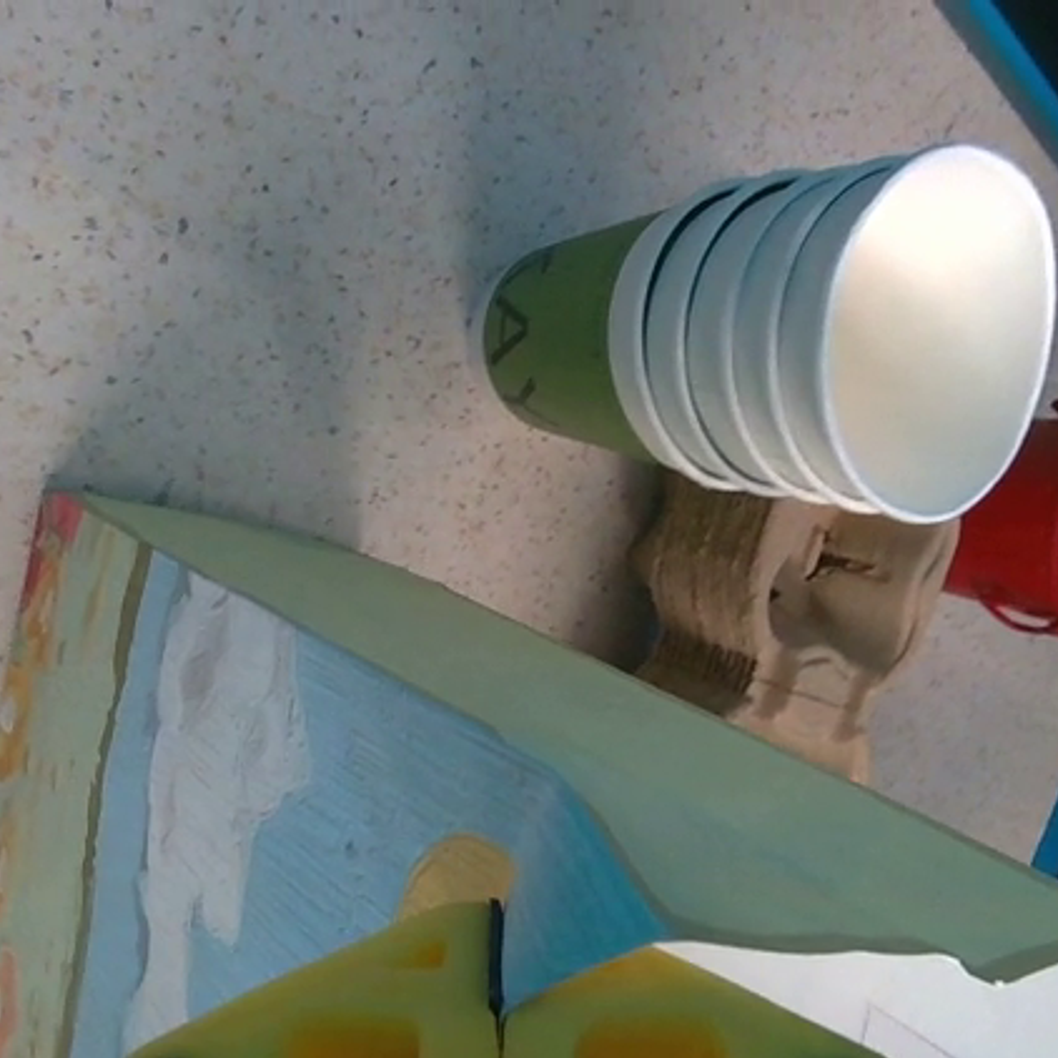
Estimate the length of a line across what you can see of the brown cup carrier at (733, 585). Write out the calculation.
True size ≈ 11.7 cm
Edge pixels: (634, 548), (911, 653)
Apparent size = √((911 - 634)² + (653 - 548)²) = 296 px
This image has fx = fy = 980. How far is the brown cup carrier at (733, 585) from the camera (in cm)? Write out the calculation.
Distance = focal length × true size / apparent size = 980 × 11.7 / 296 = 38.7 cm
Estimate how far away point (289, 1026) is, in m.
0.068
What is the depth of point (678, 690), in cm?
35.7
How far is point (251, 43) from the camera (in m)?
0.296
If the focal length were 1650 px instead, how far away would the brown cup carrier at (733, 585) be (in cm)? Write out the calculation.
Distance = focal length × true size / apparent size = 1650 × 11.7 / 296 = 65.2 cm
